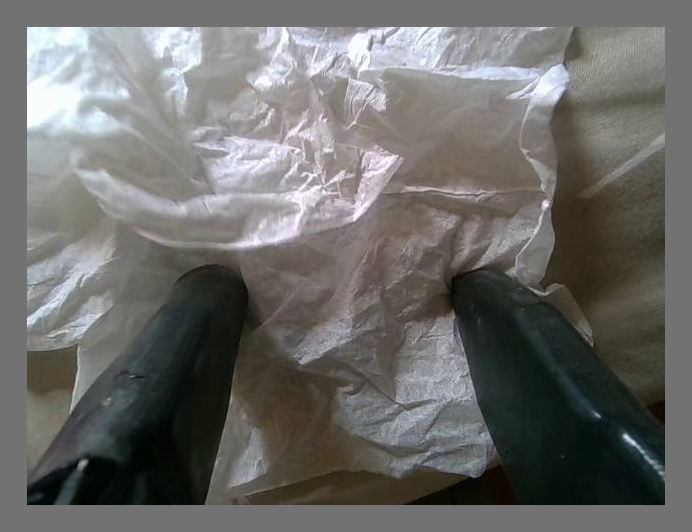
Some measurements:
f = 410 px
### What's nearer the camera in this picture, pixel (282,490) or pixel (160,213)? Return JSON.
{"value": "pixel (160,213)"}

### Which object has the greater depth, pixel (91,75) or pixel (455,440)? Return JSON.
{"value": "pixel (455,440)"}

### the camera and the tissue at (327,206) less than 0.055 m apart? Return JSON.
{"value": false}

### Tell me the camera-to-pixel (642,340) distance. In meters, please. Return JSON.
{"value_m": 0.098}

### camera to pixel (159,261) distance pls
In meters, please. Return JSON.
{"value_m": 0.089}

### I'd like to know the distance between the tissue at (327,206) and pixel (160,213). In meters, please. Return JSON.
{"value_m": 0.035}

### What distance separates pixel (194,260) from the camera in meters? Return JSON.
{"value_m": 0.089}

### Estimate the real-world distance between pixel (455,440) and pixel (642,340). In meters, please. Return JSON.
{"value_m": 0.052}

